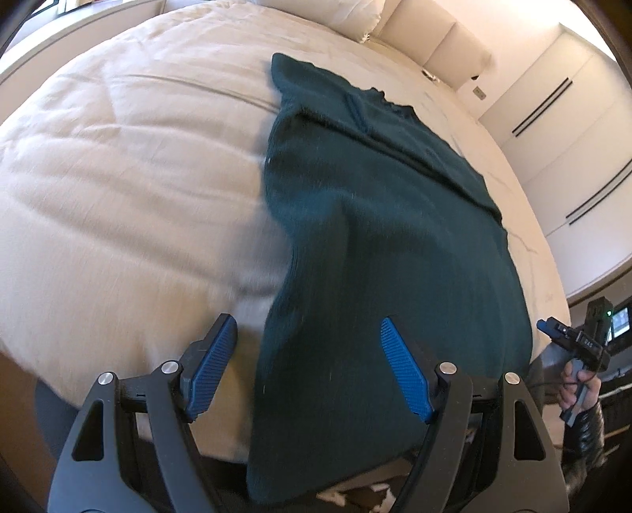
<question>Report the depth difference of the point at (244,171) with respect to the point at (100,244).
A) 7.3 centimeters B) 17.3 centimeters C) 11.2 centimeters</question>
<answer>A</answer>
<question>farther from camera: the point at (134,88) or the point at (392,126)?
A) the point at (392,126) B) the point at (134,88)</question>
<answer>A</answer>
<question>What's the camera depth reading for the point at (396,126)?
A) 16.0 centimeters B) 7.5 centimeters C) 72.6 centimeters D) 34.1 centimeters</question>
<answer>D</answer>
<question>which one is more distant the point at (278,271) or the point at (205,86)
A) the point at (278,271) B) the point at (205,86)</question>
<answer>B</answer>
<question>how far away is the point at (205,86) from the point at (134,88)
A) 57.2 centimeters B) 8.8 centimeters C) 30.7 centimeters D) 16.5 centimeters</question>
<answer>B</answer>
